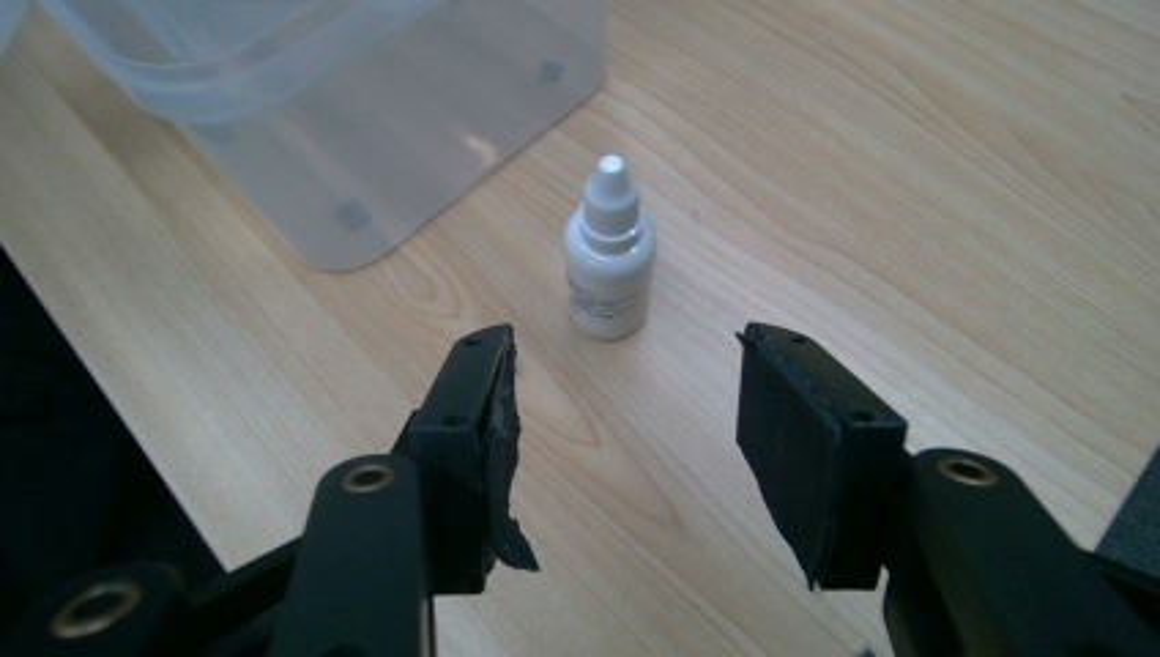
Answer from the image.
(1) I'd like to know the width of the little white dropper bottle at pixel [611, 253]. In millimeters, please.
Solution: 29 mm.
